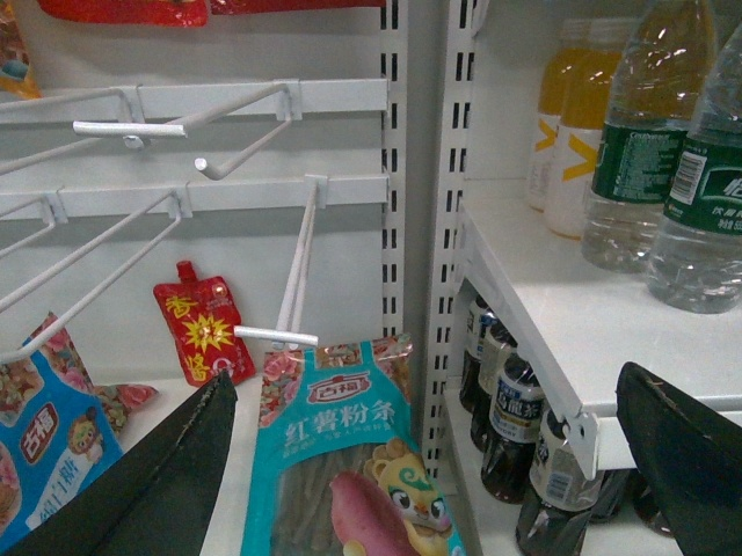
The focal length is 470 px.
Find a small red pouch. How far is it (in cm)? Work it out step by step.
Location: (199, 324)
Edges: (173, 336), (239, 311)
Size in the image = √((239 - 173)² + (336 - 311)²) = 71 px
Real size ≈ 8.9 cm
Distance = focal length · real size / size in the image = 470 · 8.9 / 71 = 58.9 cm
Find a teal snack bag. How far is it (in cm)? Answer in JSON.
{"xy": [349, 463], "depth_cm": 45.0}
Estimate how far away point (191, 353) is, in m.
0.592
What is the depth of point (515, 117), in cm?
51.1
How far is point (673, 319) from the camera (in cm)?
32.7
